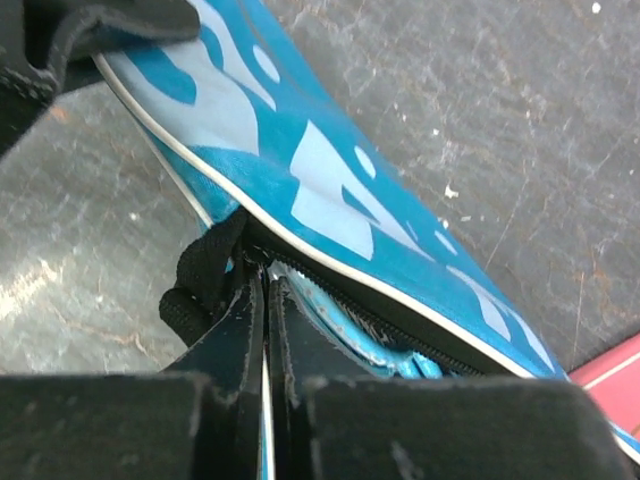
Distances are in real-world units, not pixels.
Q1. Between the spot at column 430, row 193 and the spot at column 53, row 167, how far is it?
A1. About 265 millimetres apart.

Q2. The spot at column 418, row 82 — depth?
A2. Maybe 373 millimetres.

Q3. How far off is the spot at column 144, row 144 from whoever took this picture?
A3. Close to 325 millimetres.

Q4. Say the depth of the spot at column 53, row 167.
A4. Somewhere near 310 millimetres.

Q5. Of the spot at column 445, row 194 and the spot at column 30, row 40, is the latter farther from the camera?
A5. No.

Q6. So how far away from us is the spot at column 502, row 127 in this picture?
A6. Roughly 386 millimetres.

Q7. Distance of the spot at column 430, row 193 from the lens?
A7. Around 369 millimetres.

